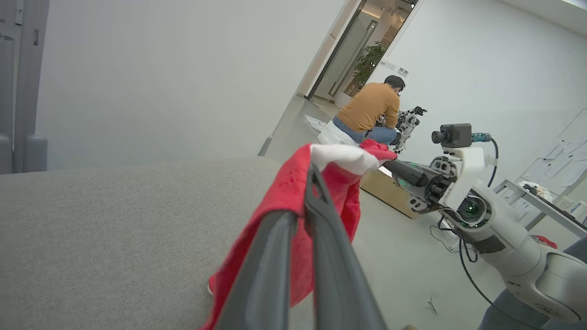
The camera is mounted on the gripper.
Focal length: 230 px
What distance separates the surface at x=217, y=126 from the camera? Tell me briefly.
From where the picture was taken, the surface at x=217, y=126 is about 98.6 centimetres away.
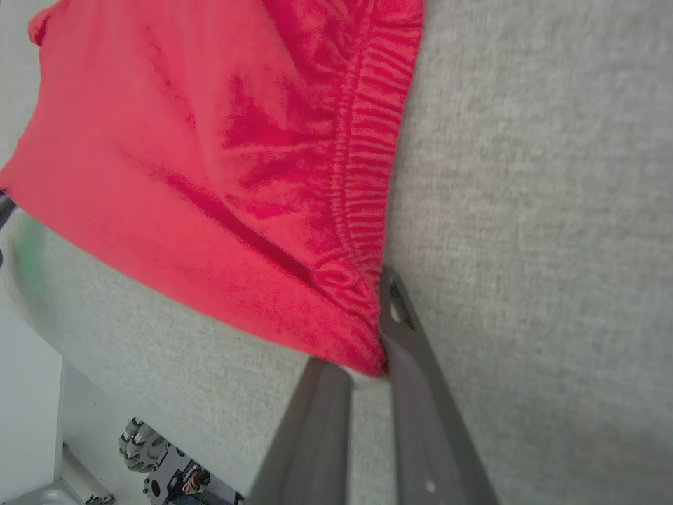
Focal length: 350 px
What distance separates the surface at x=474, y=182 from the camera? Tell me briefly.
From where the picture was taken, the surface at x=474, y=182 is about 9.5 centimetres away.
